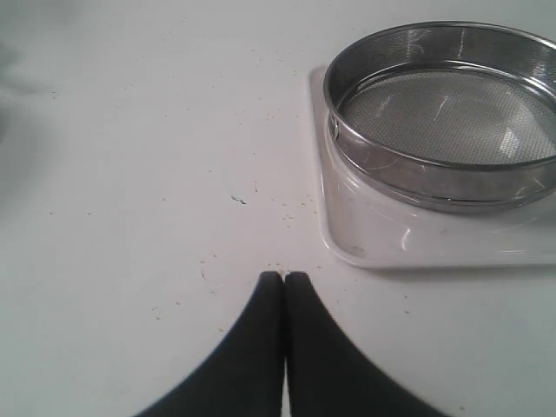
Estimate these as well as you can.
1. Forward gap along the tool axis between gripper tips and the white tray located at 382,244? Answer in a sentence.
Counting only the direction the gripper points, the white tray located at 382,244 is ahead of the jaw tips by 0.157 meters.
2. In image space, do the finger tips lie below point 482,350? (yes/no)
No.
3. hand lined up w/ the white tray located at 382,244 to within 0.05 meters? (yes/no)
no
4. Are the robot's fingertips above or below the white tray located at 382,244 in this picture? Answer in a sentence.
In the picture, the robot's fingertips are below the white tray located at 382,244.
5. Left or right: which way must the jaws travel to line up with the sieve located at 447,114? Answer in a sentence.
Horizontally, the sieve located at 447,114 is offset from the gripper to the right.
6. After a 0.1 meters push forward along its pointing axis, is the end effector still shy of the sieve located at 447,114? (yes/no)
yes
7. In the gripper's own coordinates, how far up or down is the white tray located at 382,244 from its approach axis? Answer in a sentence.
The TCP, moving up or down in gripper coordinates to center on the white tray located at 382,244, needs to go 0.065 meters down.
